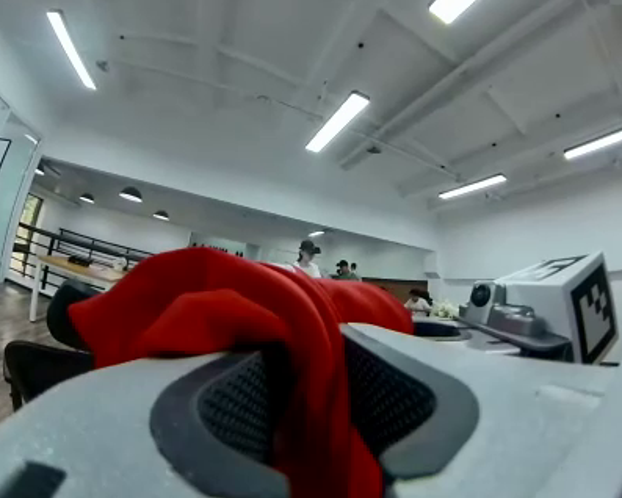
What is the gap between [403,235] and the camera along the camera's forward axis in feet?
17.143

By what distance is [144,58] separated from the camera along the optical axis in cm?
240.9

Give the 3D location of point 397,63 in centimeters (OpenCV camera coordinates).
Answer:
(108.1, -224.3, 225.4)

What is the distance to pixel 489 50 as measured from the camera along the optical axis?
5.162ft

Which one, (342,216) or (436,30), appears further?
(342,216)

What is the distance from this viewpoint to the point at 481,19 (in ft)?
4.469

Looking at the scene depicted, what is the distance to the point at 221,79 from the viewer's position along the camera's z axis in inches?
114.32

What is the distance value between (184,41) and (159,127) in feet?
5.342

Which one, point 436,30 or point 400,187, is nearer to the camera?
point 436,30

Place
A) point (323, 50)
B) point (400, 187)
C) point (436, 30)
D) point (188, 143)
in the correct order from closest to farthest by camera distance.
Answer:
point (436, 30) → point (323, 50) → point (188, 143) → point (400, 187)

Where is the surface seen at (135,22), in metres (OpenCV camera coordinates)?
(-2.338, -2.836, 1.766)

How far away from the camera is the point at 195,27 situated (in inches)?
78.27

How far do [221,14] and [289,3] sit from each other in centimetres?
83.0

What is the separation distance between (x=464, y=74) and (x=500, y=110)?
961 mm

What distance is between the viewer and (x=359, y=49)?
2.162 metres

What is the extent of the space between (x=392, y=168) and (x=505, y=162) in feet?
7.113

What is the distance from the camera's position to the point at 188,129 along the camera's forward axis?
350.8cm

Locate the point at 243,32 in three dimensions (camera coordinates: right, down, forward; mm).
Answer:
(-848, -2633, 2104)

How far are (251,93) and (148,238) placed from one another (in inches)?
246.39

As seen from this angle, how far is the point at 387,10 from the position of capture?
156.0 cm

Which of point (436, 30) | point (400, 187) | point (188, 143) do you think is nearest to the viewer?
point (436, 30)

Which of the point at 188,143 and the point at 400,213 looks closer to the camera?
the point at 188,143

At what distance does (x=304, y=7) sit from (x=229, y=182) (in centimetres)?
286.4
